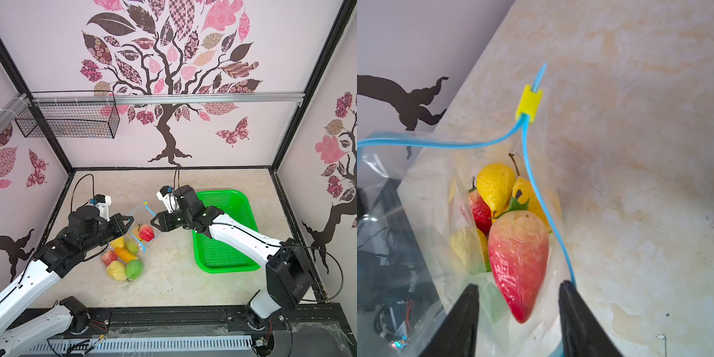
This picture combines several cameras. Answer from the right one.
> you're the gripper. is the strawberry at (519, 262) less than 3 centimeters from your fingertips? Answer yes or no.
No.
